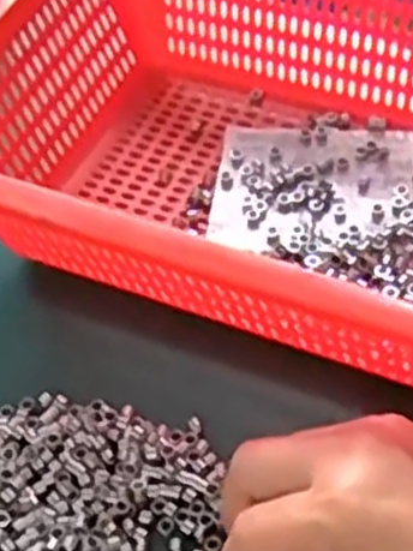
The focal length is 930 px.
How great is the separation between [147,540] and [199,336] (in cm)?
10.7

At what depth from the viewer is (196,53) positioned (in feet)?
1.916

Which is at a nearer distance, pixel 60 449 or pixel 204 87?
pixel 60 449

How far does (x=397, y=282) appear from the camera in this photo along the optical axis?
0.460 meters

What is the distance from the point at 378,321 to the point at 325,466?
0.058 metres

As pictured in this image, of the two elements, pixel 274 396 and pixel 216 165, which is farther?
pixel 216 165

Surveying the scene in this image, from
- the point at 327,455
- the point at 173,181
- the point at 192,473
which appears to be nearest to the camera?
the point at 327,455

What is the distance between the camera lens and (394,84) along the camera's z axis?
0.528 metres

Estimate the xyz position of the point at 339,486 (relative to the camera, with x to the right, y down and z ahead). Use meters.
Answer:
(0.048, 0.076, 0.327)

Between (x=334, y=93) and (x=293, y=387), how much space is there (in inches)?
7.75

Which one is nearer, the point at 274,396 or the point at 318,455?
the point at 318,455

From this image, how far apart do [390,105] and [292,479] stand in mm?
265

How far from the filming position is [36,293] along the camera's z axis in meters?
0.495

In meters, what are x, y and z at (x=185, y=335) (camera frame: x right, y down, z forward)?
(-0.010, 0.030, 0.463)

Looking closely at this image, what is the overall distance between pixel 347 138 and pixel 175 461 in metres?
0.221

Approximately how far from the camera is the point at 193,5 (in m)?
0.565

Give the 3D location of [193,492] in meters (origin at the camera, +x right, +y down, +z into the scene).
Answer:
(-0.006, 0.097, 0.408)

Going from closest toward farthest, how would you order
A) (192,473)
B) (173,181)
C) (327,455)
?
1. (327,455)
2. (192,473)
3. (173,181)

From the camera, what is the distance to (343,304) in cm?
34.9

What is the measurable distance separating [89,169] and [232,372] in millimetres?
165

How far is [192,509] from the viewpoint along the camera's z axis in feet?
1.324

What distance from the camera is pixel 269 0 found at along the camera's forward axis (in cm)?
53.9

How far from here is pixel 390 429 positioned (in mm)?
358
